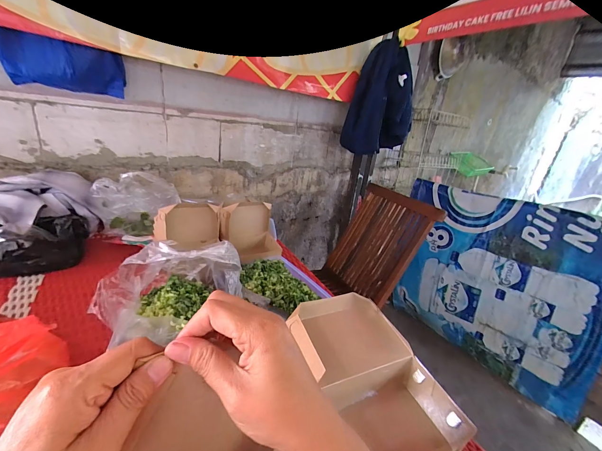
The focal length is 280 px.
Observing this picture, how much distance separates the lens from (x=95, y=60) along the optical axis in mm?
839

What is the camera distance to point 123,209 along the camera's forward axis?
2.529 feet

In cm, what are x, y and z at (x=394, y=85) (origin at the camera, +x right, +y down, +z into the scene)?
(40.6, -61.0, 121.0)

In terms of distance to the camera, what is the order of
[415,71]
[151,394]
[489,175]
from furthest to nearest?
[489,175], [415,71], [151,394]

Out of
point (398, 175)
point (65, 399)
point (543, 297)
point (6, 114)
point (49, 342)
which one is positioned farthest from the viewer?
point (398, 175)

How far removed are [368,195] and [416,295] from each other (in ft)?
2.496

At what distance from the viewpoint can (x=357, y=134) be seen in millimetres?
1359

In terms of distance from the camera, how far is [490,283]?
138.3 centimetres

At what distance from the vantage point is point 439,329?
1661 millimetres

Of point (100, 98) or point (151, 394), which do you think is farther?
point (100, 98)

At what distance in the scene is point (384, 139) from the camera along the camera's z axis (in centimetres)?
132.8

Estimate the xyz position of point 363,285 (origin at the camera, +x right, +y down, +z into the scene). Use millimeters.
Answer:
(284, 274, 1272)

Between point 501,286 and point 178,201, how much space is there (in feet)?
4.895

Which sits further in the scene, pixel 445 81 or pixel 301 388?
pixel 445 81

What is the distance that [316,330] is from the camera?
0.431 meters

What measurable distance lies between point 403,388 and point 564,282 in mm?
1193

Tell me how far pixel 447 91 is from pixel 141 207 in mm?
1775

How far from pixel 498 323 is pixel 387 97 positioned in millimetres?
1240

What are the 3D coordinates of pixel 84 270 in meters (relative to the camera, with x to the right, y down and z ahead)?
(-0.523, 0.109, 0.670)

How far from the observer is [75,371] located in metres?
0.154

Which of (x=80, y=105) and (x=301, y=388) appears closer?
(x=301, y=388)

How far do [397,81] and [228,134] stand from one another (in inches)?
30.27

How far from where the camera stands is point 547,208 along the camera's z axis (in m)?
1.194
